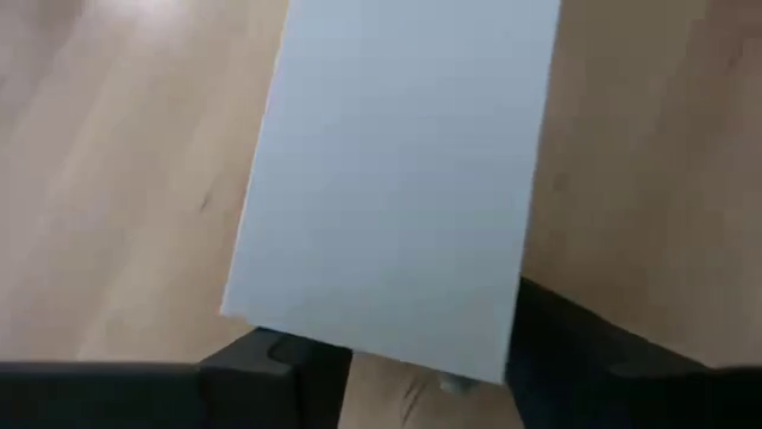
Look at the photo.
I need to move sideways to line up with the plain white cover near (376, 261), and the move is 1 cm left.
